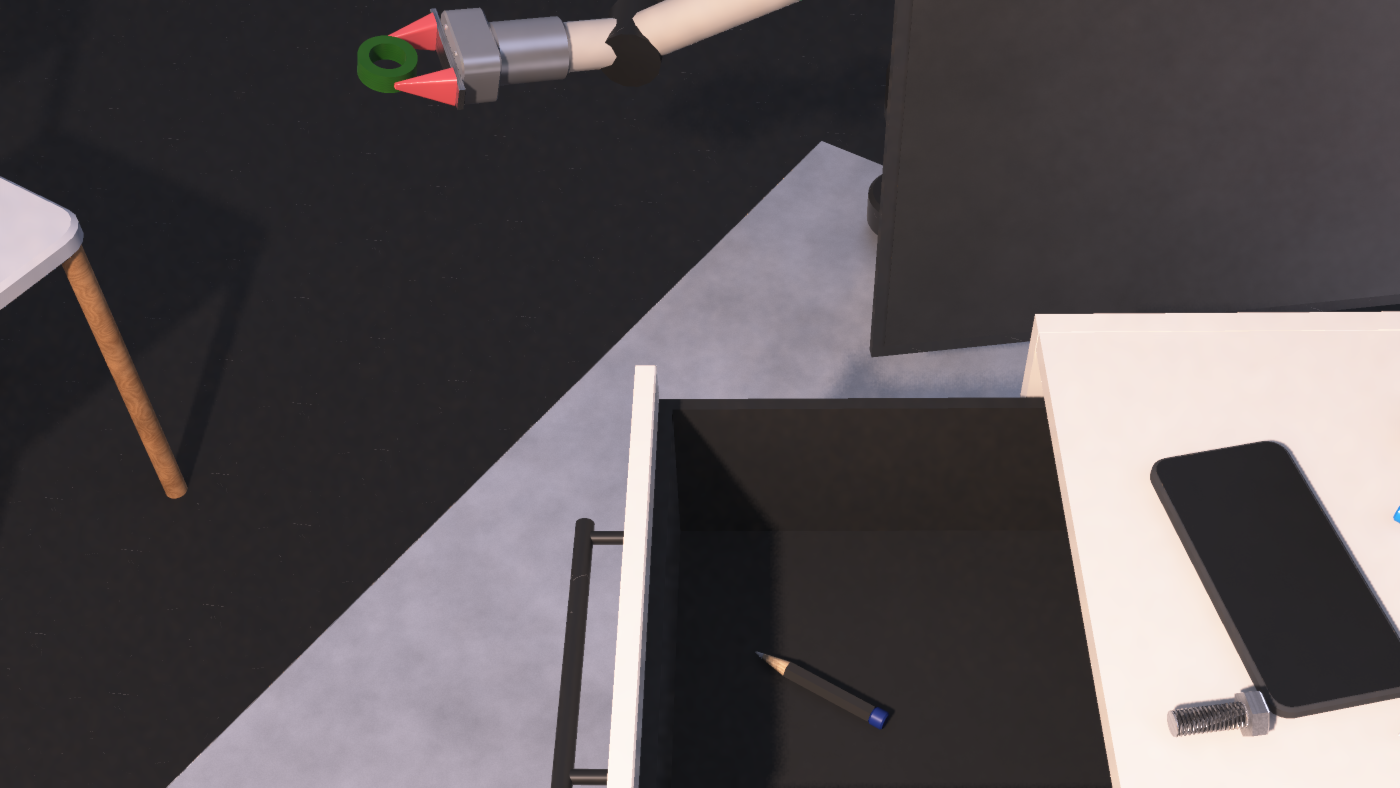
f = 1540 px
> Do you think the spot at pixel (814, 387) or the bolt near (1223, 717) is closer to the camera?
the bolt near (1223, 717)
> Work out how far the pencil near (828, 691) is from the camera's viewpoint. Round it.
around 87 cm
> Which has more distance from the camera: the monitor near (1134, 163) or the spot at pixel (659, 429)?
the monitor near (1134, 163)
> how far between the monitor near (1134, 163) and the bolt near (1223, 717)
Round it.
around 47 cm
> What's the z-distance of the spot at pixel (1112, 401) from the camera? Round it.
around 81 cm
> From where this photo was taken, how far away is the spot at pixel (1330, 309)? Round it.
around 116 cm
